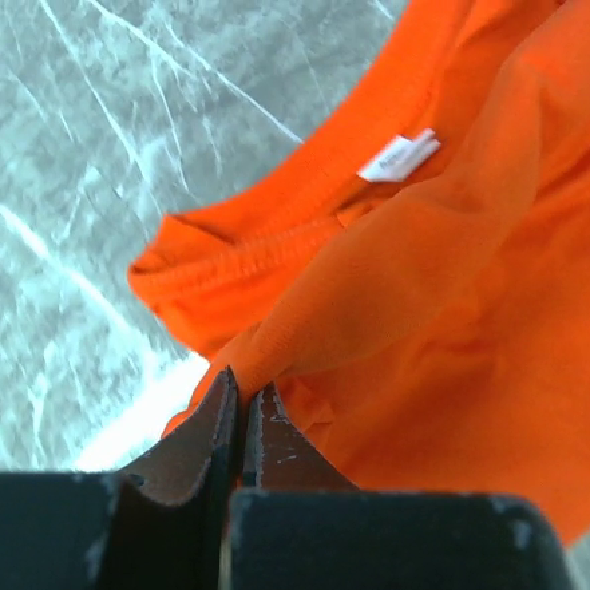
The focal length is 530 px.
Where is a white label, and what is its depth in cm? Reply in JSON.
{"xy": [399, 159], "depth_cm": 20.3}
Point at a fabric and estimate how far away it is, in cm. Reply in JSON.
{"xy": [479, 324], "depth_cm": 19.5}
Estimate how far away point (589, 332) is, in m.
0.188
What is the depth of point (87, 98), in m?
0.227
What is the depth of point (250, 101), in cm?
22.2
